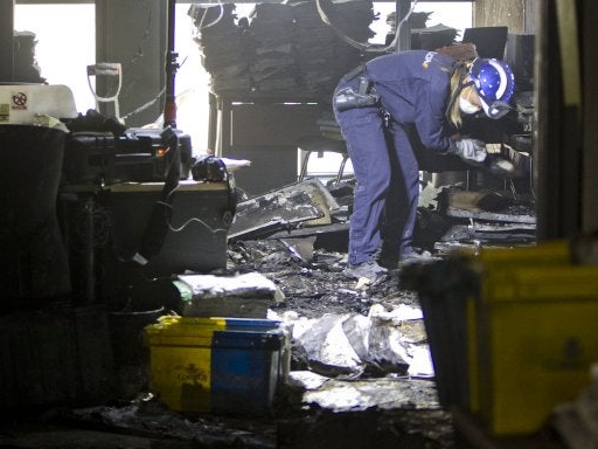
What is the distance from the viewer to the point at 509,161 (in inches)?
648

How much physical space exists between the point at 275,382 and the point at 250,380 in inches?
12.5

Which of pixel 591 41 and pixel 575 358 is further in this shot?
pixel 591 41

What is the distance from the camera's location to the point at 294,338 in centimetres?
1088

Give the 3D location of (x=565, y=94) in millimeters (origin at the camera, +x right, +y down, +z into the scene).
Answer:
(792, -387, 6092)

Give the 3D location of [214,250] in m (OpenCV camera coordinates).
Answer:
(-0.45, 0.14, 10.78)

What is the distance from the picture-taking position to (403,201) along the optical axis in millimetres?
16007

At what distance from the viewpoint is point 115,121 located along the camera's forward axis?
381 inches

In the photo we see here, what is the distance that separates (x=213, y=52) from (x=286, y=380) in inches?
409

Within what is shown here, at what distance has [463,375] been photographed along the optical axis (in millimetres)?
5343

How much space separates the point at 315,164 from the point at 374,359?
41.6 ft

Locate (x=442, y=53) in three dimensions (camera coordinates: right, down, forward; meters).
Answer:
(1.20, -1.44, 17.26)

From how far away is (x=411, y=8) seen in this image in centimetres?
1857

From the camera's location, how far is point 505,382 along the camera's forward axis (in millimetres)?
4793

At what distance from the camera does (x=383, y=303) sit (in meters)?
13.8

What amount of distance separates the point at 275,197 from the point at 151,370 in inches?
360

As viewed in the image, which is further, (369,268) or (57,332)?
(369,268)

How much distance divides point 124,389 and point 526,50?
29.1ft

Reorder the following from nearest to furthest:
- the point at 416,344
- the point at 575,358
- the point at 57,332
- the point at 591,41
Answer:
the point at 575,358 < the point at 591,41 < the point at 57,332 < the point at 416,344

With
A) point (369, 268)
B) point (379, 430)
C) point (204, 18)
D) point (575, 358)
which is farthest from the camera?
point (204, 18)

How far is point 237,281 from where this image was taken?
32.2 feet

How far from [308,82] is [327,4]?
3.08 ft

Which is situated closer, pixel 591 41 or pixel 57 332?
pixel 591 41
